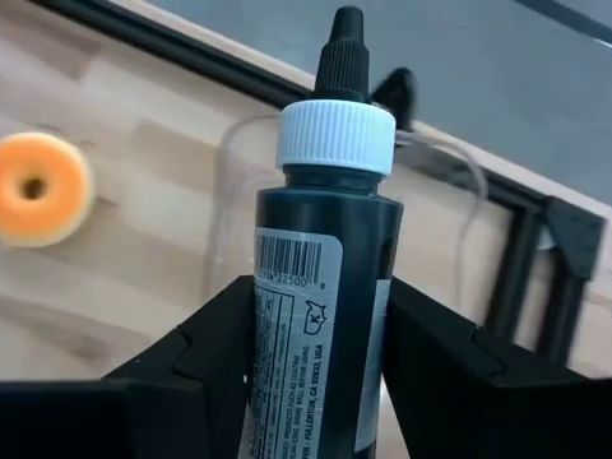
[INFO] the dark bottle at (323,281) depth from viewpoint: 3.3 in
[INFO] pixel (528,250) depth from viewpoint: 15.0 in
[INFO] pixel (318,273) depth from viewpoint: 3.3 in
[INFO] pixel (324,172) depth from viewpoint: 3.4 in
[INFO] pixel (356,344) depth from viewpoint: 3.4 in
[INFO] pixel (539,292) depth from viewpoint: 15.2 in
